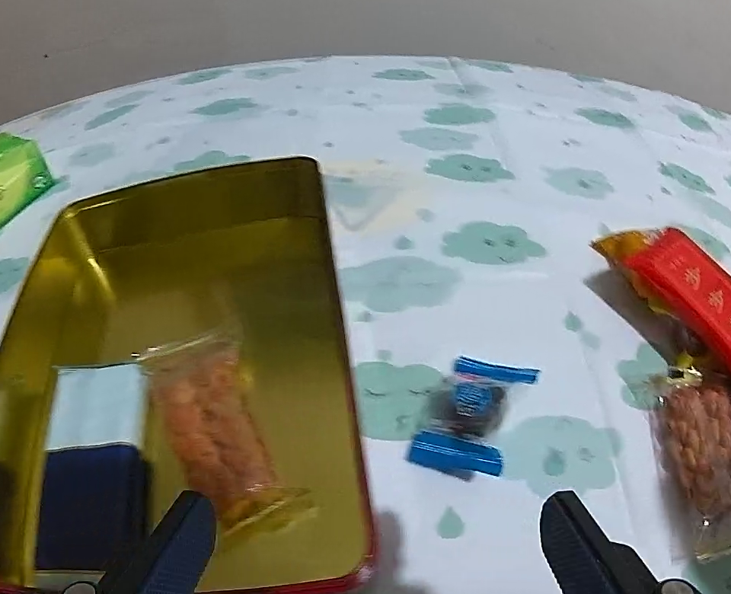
The surface at x=380, y=346 lies at roughly 9.5 inches from the camera.
Seen from the camera, the surface at x=210, y=145 lies at a depth of 15.5 inches.
In the real scene, the surface at x=110, y=173 and the surface at x=718, y=247 are separated by 20.9 inches, point to point.
The Euclidean distance from the surface at x=654, y=534 to the surface at x=380, y=346 measures 6.6 inches.
The nearer to the camera, of the surface at x=654, y=534 and the surface at x=718, y=247, is the surface at x=654, y=534.
The surface at x=451, y=261 is at a depth of 11.2 inches.
Checking the surface at x=110, y=173 against the surface at x=259, y=527, the farther from the camera turns out to be the surface at x=110, y=173.
